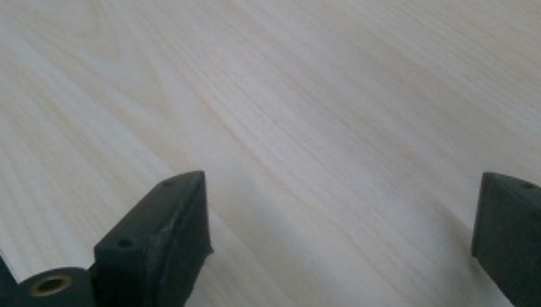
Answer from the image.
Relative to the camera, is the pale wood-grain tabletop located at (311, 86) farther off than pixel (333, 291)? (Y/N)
Y.
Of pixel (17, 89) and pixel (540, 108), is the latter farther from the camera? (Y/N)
N.
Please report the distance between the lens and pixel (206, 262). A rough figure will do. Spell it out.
Eleven centimetres.
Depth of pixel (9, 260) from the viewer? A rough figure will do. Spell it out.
Twelve centimetres.
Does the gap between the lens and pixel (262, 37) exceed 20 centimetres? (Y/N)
N.
